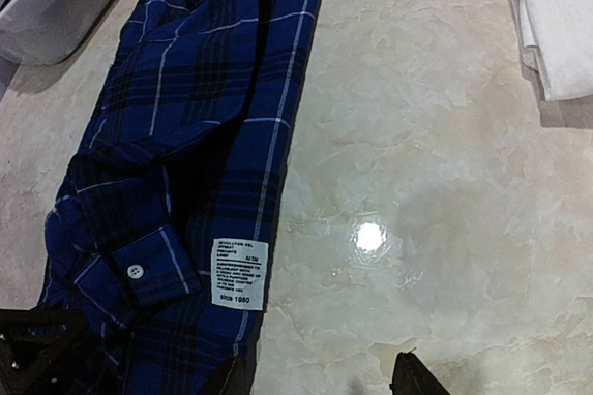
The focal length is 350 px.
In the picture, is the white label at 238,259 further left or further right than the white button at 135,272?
right
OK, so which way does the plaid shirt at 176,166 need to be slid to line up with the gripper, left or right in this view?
right
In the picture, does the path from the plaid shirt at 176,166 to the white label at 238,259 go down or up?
down
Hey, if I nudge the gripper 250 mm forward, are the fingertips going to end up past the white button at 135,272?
yes
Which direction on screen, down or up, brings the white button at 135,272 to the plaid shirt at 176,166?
up
